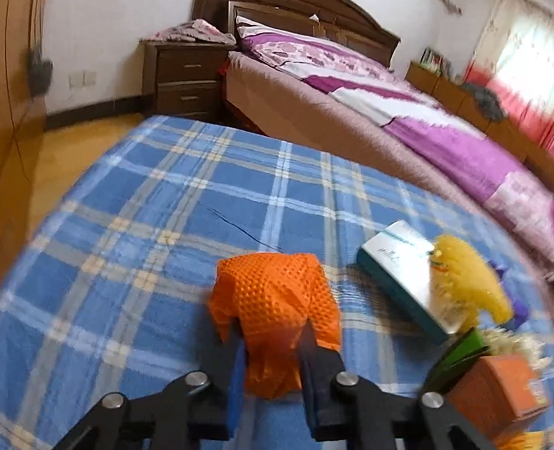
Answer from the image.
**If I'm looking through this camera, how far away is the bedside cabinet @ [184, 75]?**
roughly 1292mm

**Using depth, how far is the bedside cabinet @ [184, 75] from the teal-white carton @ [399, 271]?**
roughly 1514mm

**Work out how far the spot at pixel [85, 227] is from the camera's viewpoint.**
roughly 161mm

